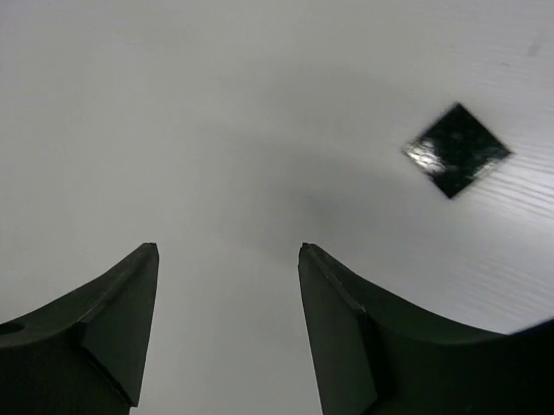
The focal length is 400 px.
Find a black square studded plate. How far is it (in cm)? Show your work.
Position in the image: (457, 151)
Opposite edges: (431, 125), (481, 176)
Apparent size = sqrt((481 - 431)**2 + (176 - 125)**2) = 71 px
Real size ~ 4.7 cm
Depth = focal length * real size / apparent size = 400 * 4.7 / 71 = 26.5 cm
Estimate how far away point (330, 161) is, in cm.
31.4
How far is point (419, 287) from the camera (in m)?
0.290
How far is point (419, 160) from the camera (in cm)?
28.3
